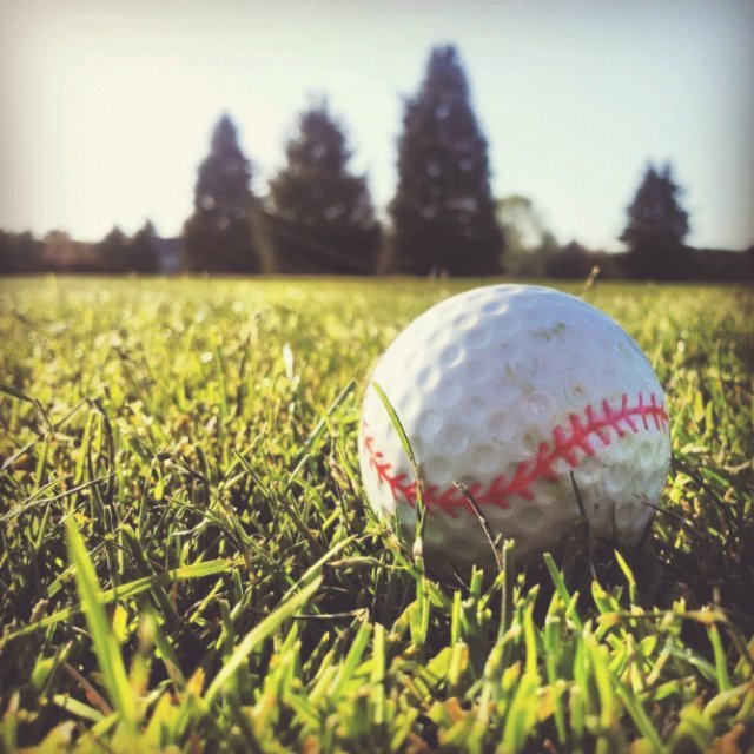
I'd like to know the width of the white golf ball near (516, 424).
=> Approx. 42 mm.
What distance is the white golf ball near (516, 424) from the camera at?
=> Approx. 136 mm.
